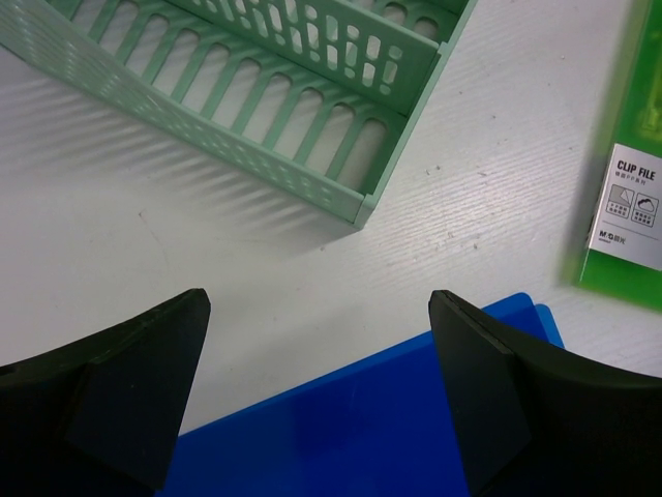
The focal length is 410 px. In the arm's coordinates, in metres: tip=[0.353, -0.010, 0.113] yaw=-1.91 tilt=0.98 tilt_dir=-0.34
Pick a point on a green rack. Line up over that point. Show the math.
Green rack: pixel (368, 62)
Where the gripper would land: (325, 295)
Gap right in the image ≈ 0.026 m
Gap up in the image ≈ 0.128 m
Image right, in the arm's axes = (cos(yaw), sin(yaw)) = (cos(-1.91), sin(-1.91)) = (-0.333, -0.943)
Image up, in the arm's axes = (-sin(yaw), cos(yaw)) = (0.943, -0.333)
Move = gap right · image right + gap up · image up = 0.026 · (-0.333, -0.943) + 0.128 · (0.943, -0.333) = (0.112, -0.067) m
Target = tip + move = (0.353, -0.010) + (0.112, -0.067) = (0.465, -0.077) m
Distance to move = √(0.112² + (-0.067)²) = 0.131 m
Lined up already (within 0.02 m)? 0.131 ≥ 0.02, so no
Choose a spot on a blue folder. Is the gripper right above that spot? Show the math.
Blue folder: pixel (366, 430)
Where the gripper would land: (325, 295)
Gap right in the image ≈ 0.025 m
Gap up in the image ≈ -0.086 m
Image right, in the arm's axes = (cos(yaw), sin(yaw)) = (cos(-1.91), sin(-1.91)) = (-0.333, -0.943)
Image up, in the arm's axes = (-sin(yaw), cos(yaw)) = (0.943, -0.333)
Move = gap right · image right + gap up · image up = 0.025 · (-0.333, -0.943) + (-0.086) · (0.943, -0.333) = (-0.089, 0.005) m
Target = tip + move = (0.353, -0.010) + (-0.089, 0.005) = (0.264, -0.005) m
Distance to move = √((-0.089)² + 0.005²) = 0.089 m
Lined up (within 0.02 m)? 0.089 ≥ 0.02, so no
